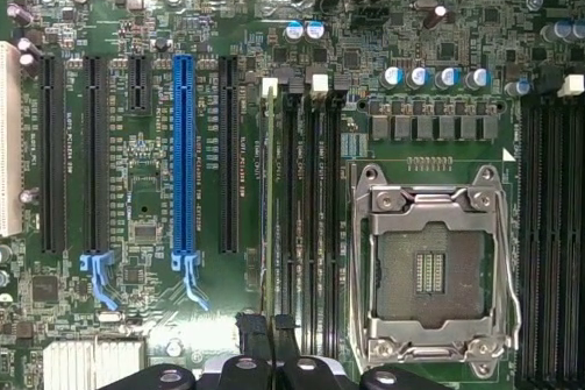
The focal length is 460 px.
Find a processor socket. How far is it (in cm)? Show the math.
Pixel: (430, 268)
Edges: (434, 359), (436, 185)
Span in pixels = √((436 − 434)² + (359 − 185)²) = 174 px
Physical span ≈ 8.3 cm
Depth = focal length × physical span / span in pixels = 460 × 8.3 / 174 = 21.9 cm
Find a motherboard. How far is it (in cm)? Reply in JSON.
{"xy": [193, 154], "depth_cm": 21.1}
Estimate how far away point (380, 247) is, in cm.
21.5
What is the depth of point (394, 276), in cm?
21.6
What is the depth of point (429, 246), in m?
0.216
